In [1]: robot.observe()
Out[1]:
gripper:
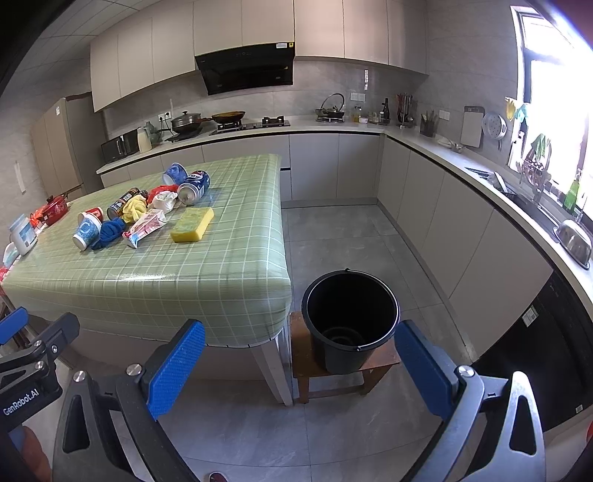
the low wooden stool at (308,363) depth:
0.66 metres
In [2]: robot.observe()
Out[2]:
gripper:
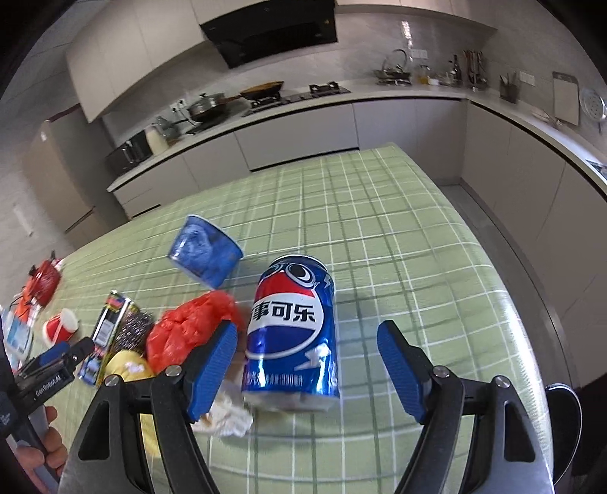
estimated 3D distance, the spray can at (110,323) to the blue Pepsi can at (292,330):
0.24 metres
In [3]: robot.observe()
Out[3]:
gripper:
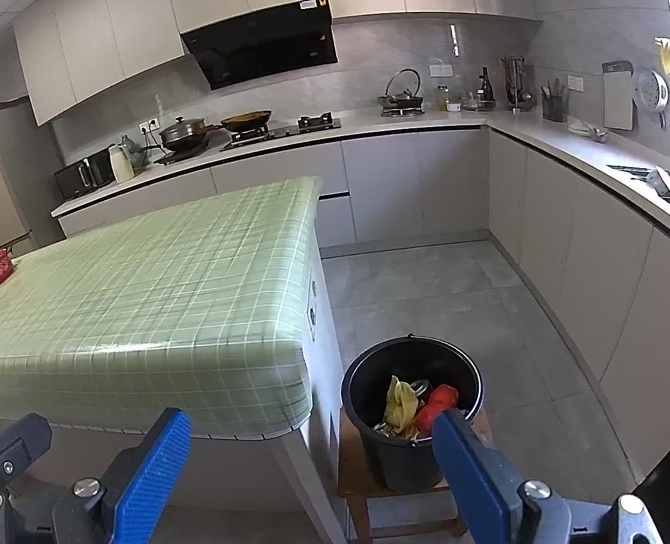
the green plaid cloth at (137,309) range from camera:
0.54 metres
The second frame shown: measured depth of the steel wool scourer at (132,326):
0.19 metres
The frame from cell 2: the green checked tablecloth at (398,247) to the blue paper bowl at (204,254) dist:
0.20 metres
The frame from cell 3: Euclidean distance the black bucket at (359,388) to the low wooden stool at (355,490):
0.24 metres
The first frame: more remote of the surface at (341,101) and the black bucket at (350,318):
The surface at (341,101)
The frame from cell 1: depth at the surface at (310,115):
2.09 metres
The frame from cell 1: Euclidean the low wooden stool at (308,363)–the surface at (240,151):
1.77 metres
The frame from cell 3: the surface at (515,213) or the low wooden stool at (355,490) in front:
The low wooden stool at (355,490)
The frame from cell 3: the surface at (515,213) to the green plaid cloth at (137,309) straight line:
1.84 metres
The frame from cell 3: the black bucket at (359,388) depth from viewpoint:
0.65 metres
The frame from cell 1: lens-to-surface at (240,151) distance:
1.80 metres
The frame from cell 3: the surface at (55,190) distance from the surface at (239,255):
2.73 metres
